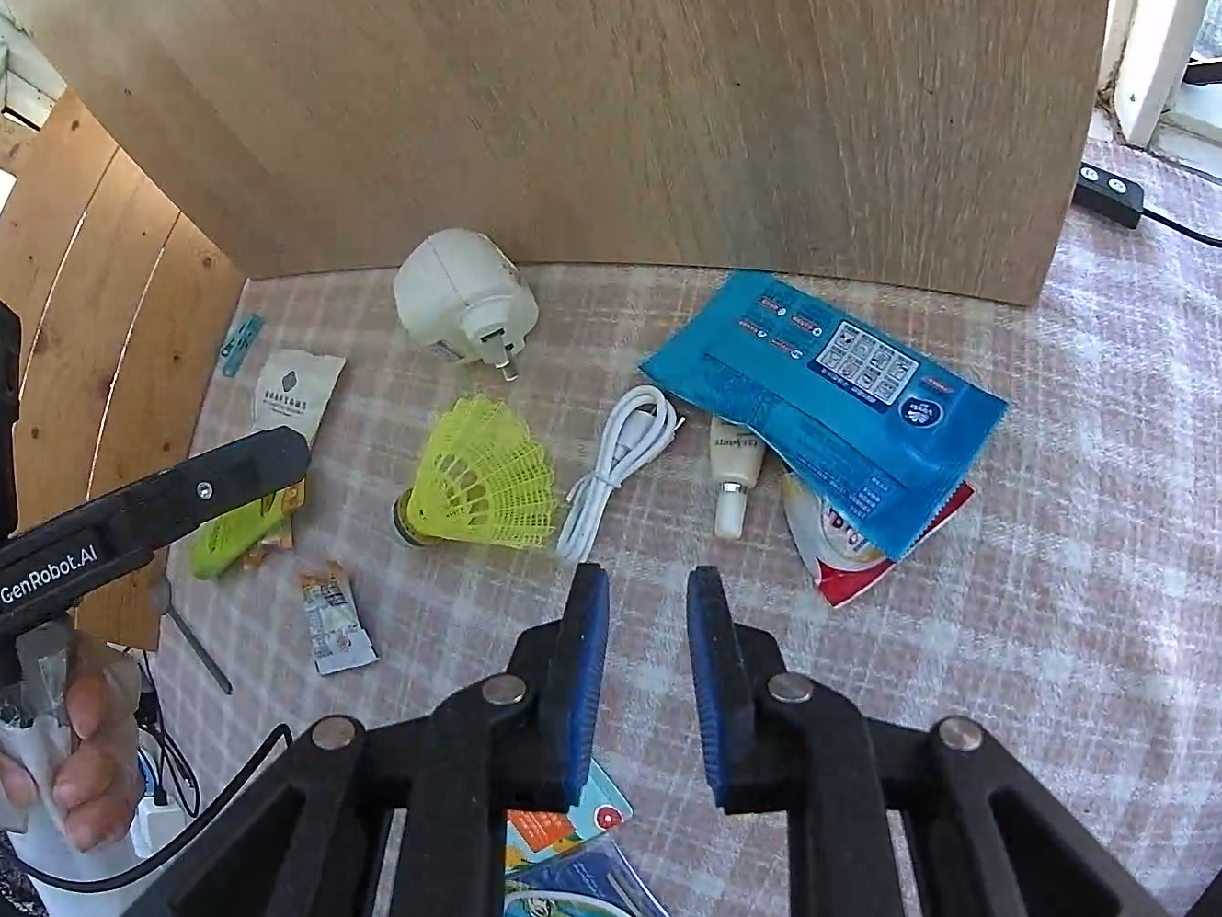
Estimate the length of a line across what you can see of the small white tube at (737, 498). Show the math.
True size ~ 4.3 cm
Opposite edges: (737, 425), (737, 538)
Size in the image = 538 - 425 = 113 px
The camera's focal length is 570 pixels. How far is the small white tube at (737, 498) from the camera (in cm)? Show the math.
Distance = focal length * true size / size in the image = 570 * 4.3 / 113 = 21.7 cm
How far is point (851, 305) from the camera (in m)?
0.216
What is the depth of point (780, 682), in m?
0.081
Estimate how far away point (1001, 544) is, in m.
0.172
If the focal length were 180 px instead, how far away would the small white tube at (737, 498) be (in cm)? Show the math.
Distance = focal length * true size / size in the image = 180 * 4.3 / 113 = 6.8 cm
